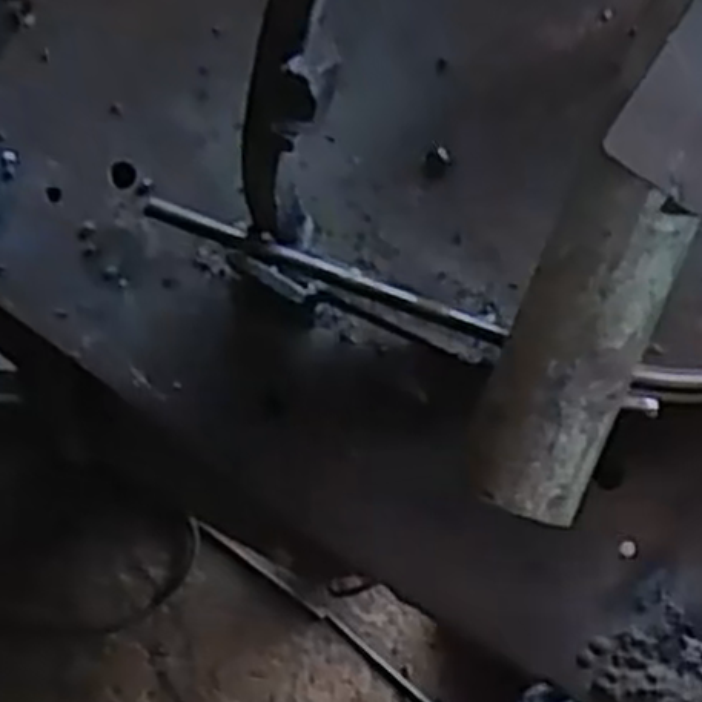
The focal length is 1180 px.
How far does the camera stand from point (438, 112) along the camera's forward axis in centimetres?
33.9

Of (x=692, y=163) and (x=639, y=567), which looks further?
(x=639, y=567)

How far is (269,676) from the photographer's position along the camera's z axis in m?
1.170

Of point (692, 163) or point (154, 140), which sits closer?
point (692, 163)

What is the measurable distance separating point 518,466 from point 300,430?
9.0 cm

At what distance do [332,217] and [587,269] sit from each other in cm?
9.3

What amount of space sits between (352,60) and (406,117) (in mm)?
23

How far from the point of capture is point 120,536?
119.4 cm

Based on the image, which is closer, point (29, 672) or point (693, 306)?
point (693, 306)

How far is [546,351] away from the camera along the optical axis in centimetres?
27.9

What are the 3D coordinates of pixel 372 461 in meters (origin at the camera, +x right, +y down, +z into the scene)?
(0.006, 0.032, 0.344)

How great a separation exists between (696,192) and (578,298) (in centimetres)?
4.8

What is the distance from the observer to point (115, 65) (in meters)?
0.356

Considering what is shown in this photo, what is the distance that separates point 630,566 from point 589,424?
0.216 ft

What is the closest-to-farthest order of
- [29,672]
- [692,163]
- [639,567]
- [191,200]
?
1. [692,163]
2. [639,567]
3. [191,200]
4. [29,672]

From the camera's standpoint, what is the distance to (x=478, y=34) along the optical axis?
0.338 m

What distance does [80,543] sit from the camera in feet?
3.940

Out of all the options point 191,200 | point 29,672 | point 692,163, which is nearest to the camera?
point 692,163

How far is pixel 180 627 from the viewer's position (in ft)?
3.891

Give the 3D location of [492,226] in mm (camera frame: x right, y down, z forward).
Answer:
(40, -35, 334)

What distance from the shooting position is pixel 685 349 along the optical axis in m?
0.323

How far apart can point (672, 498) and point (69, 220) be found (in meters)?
0.190

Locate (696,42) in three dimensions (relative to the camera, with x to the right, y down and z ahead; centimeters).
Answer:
(6.7, -6.0, 23.1)
